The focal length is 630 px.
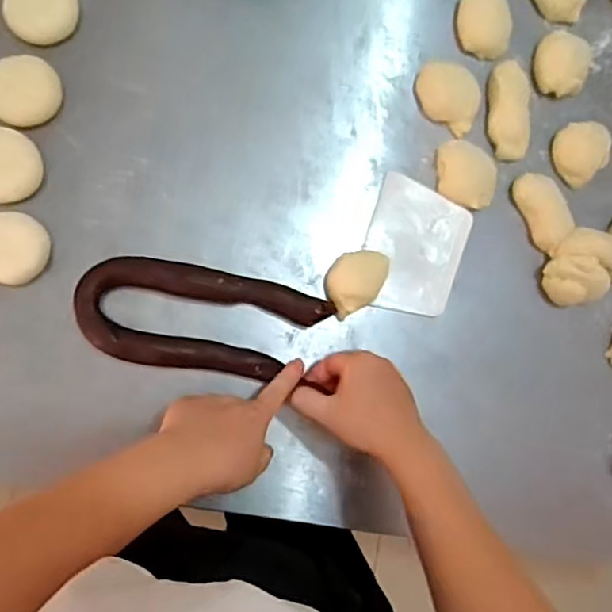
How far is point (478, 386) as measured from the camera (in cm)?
63.5

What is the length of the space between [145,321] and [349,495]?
257 millimetres

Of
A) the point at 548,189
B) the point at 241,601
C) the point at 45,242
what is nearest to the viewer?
the point at 241,601

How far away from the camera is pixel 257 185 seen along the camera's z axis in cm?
60.3

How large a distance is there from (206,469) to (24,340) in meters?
0.226

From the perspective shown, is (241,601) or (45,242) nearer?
(241,601)

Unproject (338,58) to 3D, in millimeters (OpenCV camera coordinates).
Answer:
(32, -244, 630)

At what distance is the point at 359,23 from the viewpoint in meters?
0.646

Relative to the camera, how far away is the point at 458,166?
61.8 centimetres

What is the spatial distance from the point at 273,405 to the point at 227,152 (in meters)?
0.245

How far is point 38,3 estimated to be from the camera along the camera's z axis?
0.572 m

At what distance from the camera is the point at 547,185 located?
62.2 centimetres

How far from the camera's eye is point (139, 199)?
23.06 inches

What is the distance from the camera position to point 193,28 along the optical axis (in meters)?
0.595

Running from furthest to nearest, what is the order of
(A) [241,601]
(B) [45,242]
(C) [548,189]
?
(C) [548,189]
(B) [45,242]
(A) [241,601]

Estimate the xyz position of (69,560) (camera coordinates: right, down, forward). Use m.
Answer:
(-0.145, 0.155, 0.370)

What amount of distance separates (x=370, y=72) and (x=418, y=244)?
6.99 inches

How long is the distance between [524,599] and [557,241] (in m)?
0.357

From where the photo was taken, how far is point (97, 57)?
23.15 inches

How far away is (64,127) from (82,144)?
0.022 metres

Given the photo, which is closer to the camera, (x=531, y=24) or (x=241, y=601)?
(x=241, y=601)

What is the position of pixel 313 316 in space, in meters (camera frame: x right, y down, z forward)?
(0.006, 0.010, 0.581)
